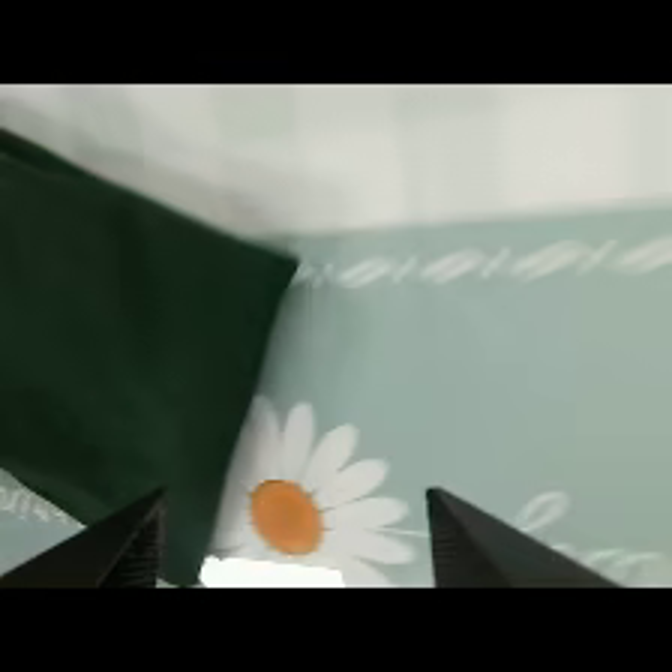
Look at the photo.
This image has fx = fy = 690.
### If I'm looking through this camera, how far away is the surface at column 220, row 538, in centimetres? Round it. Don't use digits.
thirty-six centimetres

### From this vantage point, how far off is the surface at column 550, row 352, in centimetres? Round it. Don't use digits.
twenty-six centimetres

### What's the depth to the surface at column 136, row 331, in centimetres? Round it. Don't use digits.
thirty-three centimetres

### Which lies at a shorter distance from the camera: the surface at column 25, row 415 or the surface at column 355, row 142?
the surface at column 355, row 142

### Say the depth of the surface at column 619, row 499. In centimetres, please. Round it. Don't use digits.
twenty-six centimetres

